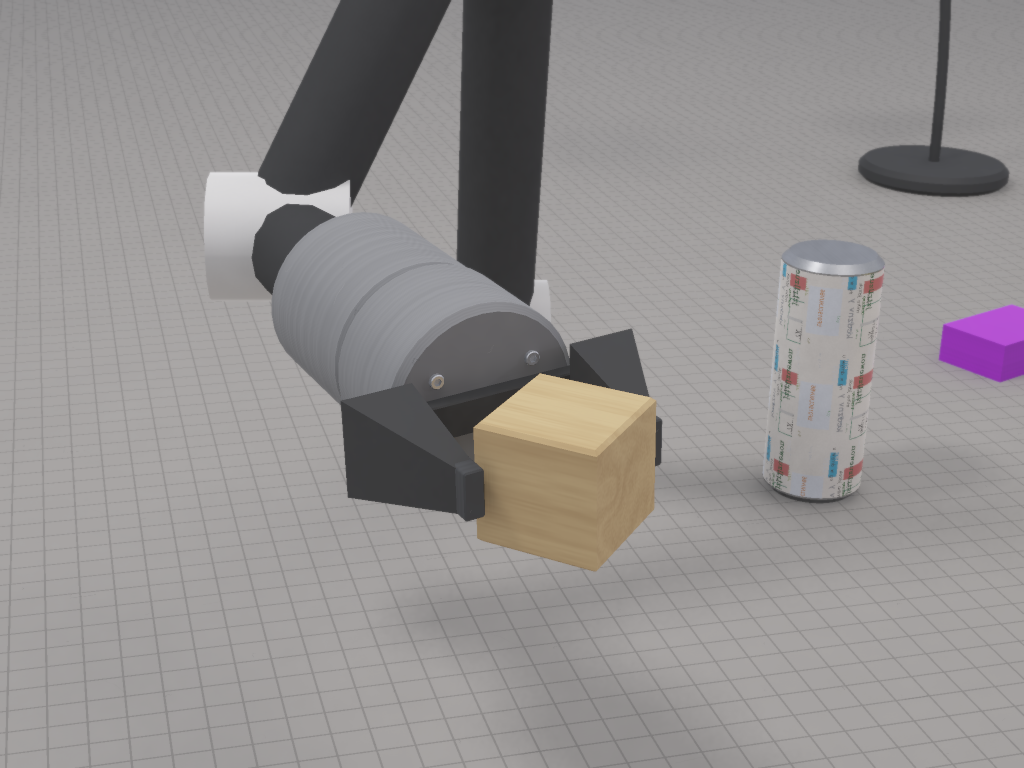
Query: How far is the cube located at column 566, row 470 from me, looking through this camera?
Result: 45.0 cm
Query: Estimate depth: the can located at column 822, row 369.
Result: 83.7 cm
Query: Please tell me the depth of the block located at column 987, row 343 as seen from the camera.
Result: 104.4 cm
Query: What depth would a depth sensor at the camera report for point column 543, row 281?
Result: 84.2 cm
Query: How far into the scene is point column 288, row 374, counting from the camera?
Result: 102.8 cm
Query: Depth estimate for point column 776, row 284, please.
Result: 122.3 cm
